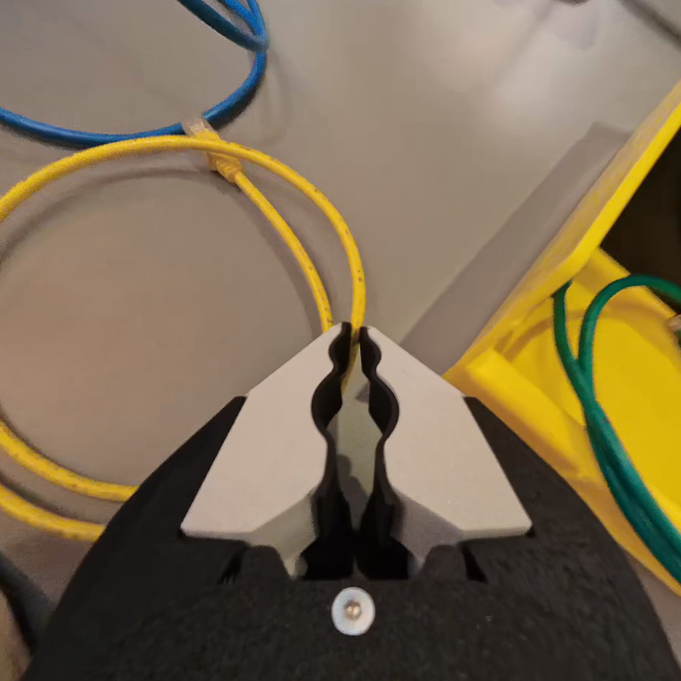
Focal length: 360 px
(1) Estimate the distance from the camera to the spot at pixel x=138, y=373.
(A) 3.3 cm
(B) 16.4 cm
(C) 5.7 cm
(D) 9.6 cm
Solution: (B)
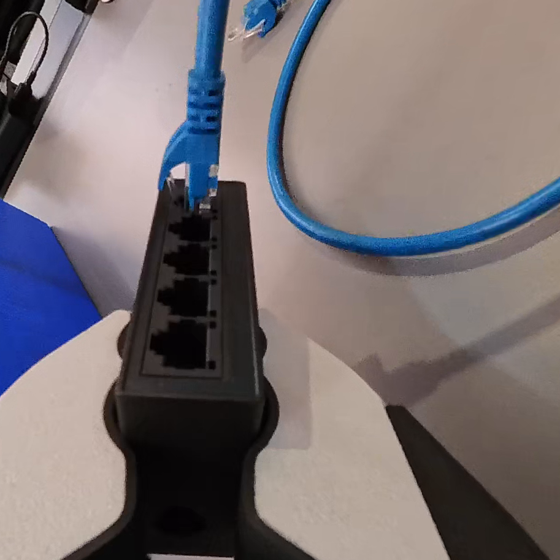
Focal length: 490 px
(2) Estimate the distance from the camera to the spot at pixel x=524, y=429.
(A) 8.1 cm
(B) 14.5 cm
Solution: (B)
